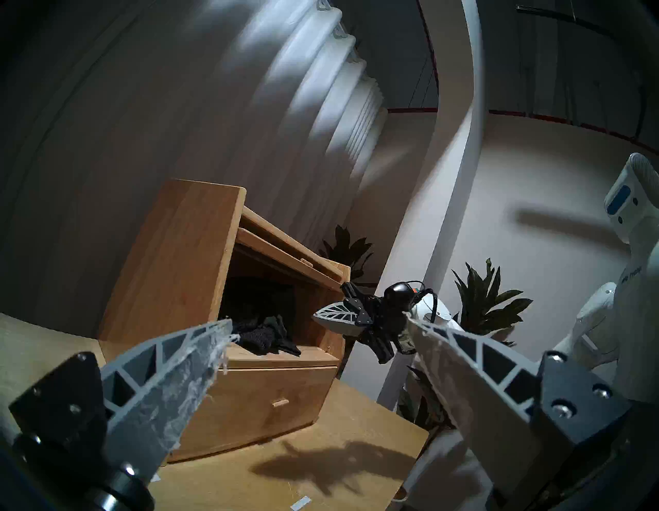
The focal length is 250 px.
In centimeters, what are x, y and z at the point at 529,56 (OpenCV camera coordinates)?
(184.3, -177.2, 168.3)

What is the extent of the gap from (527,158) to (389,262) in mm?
1495

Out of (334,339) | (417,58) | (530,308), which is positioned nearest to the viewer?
(334,339)

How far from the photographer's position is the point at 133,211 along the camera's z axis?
889 millimetres

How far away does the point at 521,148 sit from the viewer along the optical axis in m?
1.73

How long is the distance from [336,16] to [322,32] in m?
0.21

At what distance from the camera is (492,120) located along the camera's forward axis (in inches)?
74.53

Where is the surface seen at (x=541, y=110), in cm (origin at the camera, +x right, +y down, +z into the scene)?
(210.8, -139.7, 196.6)

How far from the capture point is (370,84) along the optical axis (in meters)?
1.95

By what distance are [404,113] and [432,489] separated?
3061 millimetres

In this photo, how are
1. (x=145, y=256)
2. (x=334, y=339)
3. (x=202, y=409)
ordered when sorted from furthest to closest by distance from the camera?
(x=334, y=339), (x=145, y=256), (x=202, y=409)

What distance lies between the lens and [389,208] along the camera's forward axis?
7.014 feet

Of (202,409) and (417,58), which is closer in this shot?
(202,409)

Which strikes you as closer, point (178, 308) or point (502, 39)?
point (178, 308)

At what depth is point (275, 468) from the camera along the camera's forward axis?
14.32 inches

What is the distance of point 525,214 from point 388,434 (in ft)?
5.70

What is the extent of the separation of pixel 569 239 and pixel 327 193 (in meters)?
1.73

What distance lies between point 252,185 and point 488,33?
2507 mm

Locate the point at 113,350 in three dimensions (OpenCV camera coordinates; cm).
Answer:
(-39.2, 17.8, 40.0)

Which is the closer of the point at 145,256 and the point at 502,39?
the point at 145,256

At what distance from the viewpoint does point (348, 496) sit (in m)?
0.35

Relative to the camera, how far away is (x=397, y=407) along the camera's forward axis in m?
1.46

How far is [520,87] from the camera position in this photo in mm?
2015
